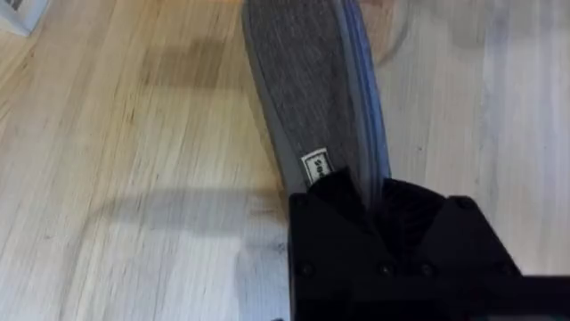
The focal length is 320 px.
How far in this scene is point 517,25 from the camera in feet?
1.014

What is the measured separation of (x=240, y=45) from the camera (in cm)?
26.7

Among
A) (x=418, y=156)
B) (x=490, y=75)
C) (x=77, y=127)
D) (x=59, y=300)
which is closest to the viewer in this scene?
(x=59, y=300)

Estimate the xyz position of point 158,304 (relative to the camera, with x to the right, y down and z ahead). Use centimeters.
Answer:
(-8.6, 9.8, 22.6)

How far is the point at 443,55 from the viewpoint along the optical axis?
292 mm

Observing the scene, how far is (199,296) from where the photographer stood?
230 mm

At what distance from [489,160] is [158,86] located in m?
0.282

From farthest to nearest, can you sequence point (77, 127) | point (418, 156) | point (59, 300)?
point (418, 156) > point (77, 127) > point (59, 300)

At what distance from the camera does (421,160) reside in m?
0.271

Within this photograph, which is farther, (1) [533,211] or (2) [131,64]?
(1) [533,211]

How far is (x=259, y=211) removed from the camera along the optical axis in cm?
24.6

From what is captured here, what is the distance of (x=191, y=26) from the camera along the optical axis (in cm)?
26.5

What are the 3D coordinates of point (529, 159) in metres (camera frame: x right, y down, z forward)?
(0.217, -0.004, 0.285)

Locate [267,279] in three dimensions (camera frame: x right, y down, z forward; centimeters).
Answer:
(-1.1, 8.5, 23.8)

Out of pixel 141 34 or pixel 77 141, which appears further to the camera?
pixel 141 34

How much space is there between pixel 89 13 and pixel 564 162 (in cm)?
42.2

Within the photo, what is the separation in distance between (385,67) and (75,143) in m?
0.254

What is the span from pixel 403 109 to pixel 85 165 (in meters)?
0.254

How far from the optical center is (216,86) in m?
0.259

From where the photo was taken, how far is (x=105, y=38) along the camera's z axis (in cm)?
25.4

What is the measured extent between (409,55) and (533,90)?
0.122 metres

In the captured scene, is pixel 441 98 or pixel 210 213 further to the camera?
pixel 441 98

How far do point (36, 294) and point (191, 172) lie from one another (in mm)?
128
